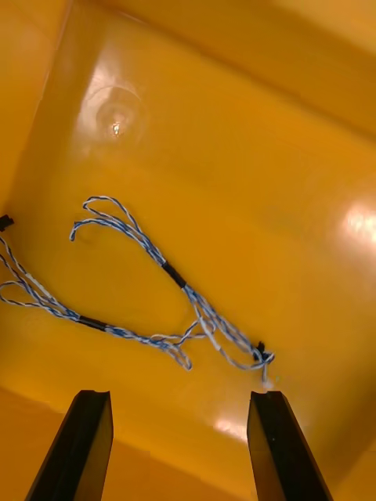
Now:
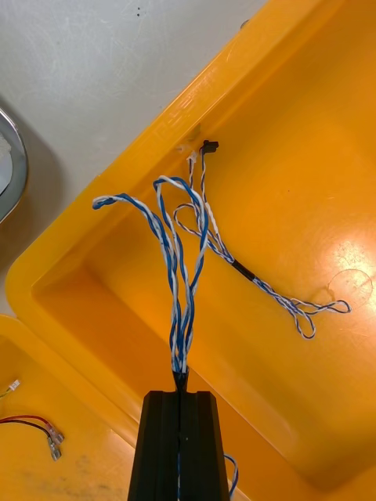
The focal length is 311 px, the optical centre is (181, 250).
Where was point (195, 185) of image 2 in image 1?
[8, 261]
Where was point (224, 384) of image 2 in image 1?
[137, 440]
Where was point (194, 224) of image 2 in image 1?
[28, 296]
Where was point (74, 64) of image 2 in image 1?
out of view
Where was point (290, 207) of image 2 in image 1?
[105, 246]
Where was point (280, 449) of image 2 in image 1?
[230, 490]
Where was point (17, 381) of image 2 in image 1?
out of view
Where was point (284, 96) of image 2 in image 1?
[46, 146]
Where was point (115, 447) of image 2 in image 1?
out of view
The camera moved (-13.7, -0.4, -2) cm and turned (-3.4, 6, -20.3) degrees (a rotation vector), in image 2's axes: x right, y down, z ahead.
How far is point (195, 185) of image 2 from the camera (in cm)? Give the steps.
Match in image 1: (8, 261)
Lens distortion: small
Without the rotation = (8, 261) rotated by (3.4, -6, 20.3) degrees = (-27, 172)
Disparity in x = -27 - 195 = -222 px
Pixels from centre = -27 - 181 = -208 px
Depth = (focal length * move right - pixels from centre * move ahead) / disparity = (311 * (-13.7) - (-208) * (-2)) / (-222) = (-4260.7 - 416) / (-222) = -4676.7 / (-222) = 21.1 cm
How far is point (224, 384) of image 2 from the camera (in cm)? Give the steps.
Match in image 1: (137, 440)
Lens distortion: small
Without the rotation = (137, 440) rotated by (3.4, -6, 20.3) degrees = (45, 389)
Disparity in x = 45 - 224 = -179 px
Pixels from centre = 45 - 181 = -136 px
Depth = (focal length * move right - pixels from centre * move ahead) / disparity = (311 * (-13.7) - (-136) * (-2)) / (-179) = (-4260.7 - 272) / (-179) = -4532.7 / (-179) = 25.3 cm
